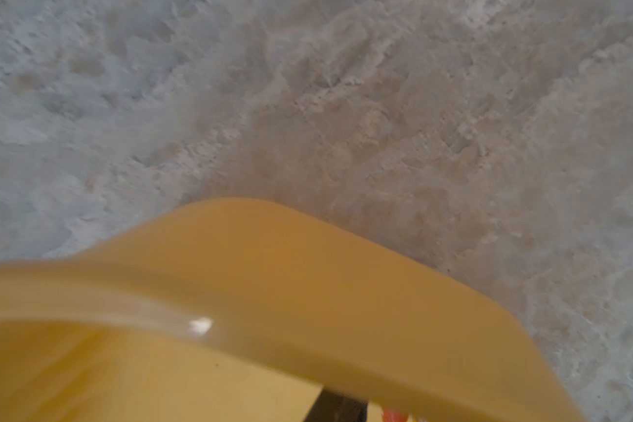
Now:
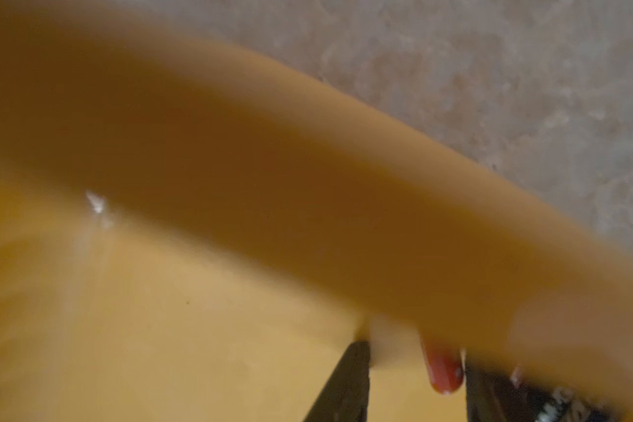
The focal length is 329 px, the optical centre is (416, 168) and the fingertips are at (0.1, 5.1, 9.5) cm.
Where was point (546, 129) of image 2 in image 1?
[482, 244]
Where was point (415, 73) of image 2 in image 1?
[390, 213]
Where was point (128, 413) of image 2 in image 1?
out of view
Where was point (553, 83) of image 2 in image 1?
[484, 215]
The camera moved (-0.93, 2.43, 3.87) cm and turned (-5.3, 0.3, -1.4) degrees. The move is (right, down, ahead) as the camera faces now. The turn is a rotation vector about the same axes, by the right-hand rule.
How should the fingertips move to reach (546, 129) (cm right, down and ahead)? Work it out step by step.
Same point in image 1: (482, 244)
Lens distortion: small, but non-square pixels can throw off triangulation
Depth ≈ 8.2 cm
Right of the camera = (x - centre x) × depth / focal length = (546 - 416) × 8.2 / 329 = 3.2 cm
Down from the camera = (y - centre y) × depth / focal length = (129 - 168) × 8.2 / 329 = -1.0 cm
Offset = (right, down, depth) - fingertips = (3.2, -1.0, 8.2) - (0.1, 5.1, 9.5) = (3.1, -6.1, -1.3) cm
Would the fingertips close on that exact spot? no
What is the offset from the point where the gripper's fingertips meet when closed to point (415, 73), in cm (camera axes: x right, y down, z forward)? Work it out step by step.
Same point in image 1: (390, 213)
Lens distortion: small, but non-square pixels can throw off triangulation
Depth ≈ 7.6 cm
Right of the camera ≈ 0.0 cm
Down from the camera ≈ -2.0 cm
Offset = (right, down, depth) - fingertips = (0.0, -2.0, 7.6) - (0.1, 5.1, 9.5) = (-0.1, -7.1, -1.9) cm
Would the fingertips close on that exact spot? no
